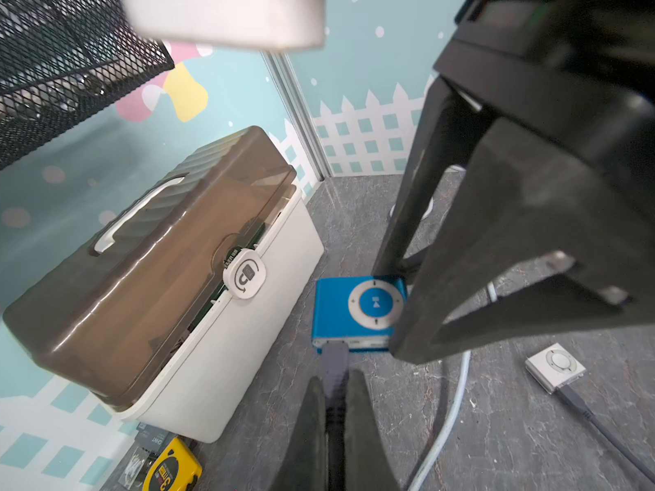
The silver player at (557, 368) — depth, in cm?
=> 25.8 cm
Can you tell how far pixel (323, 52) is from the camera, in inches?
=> 21.0 in
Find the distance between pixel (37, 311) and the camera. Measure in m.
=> 0.264 m
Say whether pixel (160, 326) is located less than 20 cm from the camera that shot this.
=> no
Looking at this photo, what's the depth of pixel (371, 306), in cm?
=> 11.1 cm
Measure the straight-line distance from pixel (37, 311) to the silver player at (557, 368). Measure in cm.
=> 49.2 cm
